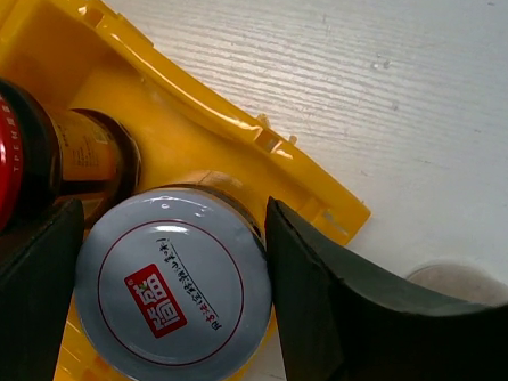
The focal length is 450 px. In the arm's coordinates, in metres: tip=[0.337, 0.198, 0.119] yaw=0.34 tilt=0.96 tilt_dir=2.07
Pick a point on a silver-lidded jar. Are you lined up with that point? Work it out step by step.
Silver-lidded jar: at (172, 285)
Spot straight below the gripper: (175, 210)
Error right in the picture ≈ 0.006 m
Error up in the picture ≈ -0.019 m
Picture right, in the arm's axes = (cos(yaw), sin(yaw)) = (cos(0.34), sin(0.34)) = (0.943, 0.333)
Picture up, in the arm's axes = (-sin(yaw), cos(yaw)) = (-0.333, 0.943)
Move = error right · picture right + error up · picture up = 0.006 · (0.943, 0.333) + (-0.019) · (-0.333, 0.943) = (0.012, -0.016) m
Target = tip + move = (0.337, 0.198) + (0.012, -0.016) = (0.349, 0.182) m
Length of the move = √(0.012² + (-0.016)²) = 0.02000 m
Lined up (within 0.02 m)? 0.02000 ≥ 0.02, so no
